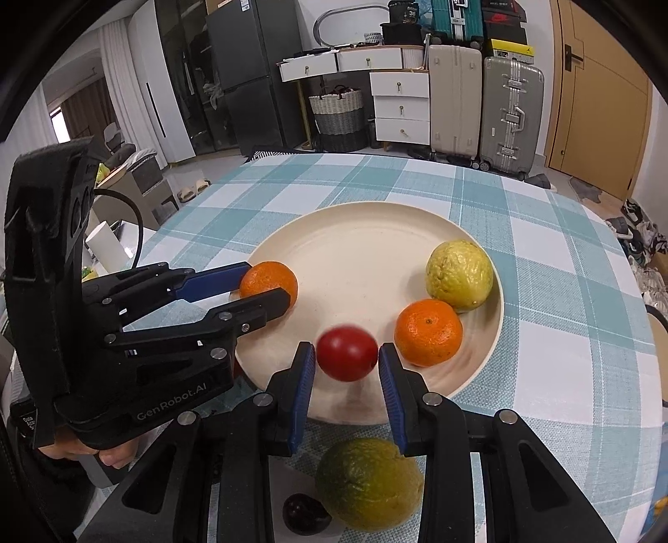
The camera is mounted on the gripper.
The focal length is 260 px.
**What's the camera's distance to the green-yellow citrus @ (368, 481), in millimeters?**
84

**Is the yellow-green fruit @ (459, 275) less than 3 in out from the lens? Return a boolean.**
false

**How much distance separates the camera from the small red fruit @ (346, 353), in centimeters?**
11.8

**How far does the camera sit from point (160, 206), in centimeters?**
132.5

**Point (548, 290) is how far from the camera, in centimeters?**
18.8

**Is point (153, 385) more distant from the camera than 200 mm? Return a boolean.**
false

